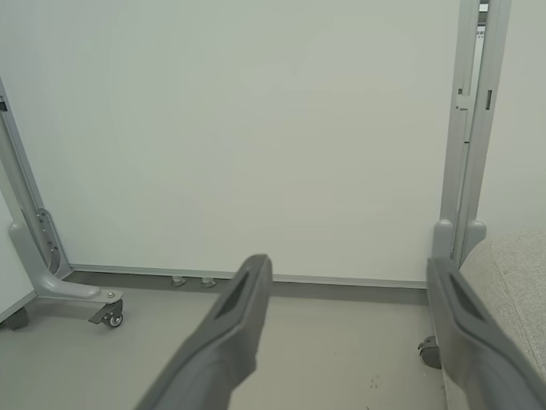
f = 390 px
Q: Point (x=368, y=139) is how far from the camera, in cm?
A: About 77.6 centimeters.
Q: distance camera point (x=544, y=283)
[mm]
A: I'd estimate 376 millimeters.
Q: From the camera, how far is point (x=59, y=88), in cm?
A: Close to 91.6 centimeters.
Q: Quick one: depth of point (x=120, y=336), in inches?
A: 36.4 inches from the camera.
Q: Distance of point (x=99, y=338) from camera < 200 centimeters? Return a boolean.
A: True
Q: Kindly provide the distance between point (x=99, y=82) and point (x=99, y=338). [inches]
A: 22.1 inches
